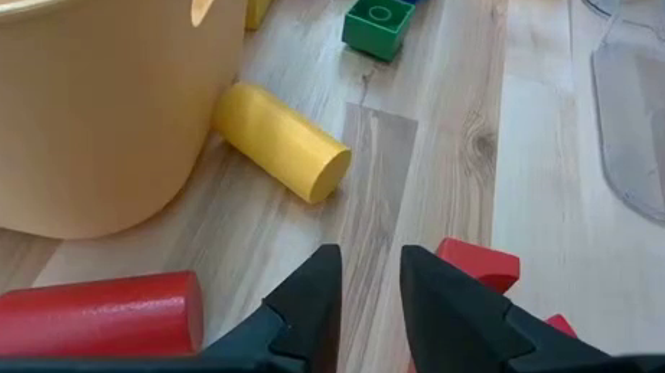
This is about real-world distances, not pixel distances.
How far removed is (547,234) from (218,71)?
164mm

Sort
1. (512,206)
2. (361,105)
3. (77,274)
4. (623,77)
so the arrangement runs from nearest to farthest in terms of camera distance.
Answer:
(77,274) → (512,206) → (361,105) → (623,77)

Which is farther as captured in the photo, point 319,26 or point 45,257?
point 319,26

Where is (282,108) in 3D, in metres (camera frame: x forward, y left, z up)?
(0.213, 0.023, 0.035)

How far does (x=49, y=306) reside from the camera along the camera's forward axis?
148 millimetres

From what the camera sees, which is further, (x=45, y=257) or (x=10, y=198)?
(x=45, y=257)

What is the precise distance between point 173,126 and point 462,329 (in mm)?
135

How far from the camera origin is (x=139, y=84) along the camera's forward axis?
137mm

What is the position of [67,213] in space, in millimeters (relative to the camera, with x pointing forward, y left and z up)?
(164, 94, -10)

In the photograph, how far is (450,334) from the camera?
7.2 cm

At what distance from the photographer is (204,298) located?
182mm

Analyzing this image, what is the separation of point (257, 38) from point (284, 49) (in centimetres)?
1.8

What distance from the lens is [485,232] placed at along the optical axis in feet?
0.686

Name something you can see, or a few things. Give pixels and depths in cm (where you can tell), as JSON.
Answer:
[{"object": "yellow cylinder", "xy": [282, 141], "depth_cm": 20.4}, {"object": "red cylinder", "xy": [91, 316], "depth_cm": 14.8}, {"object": "red block", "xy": [479, 267]}]

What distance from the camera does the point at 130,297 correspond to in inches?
6.02

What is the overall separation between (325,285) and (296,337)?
0.74 inches

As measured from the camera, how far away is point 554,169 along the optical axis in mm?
232

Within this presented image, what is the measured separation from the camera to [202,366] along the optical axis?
0.118 ft
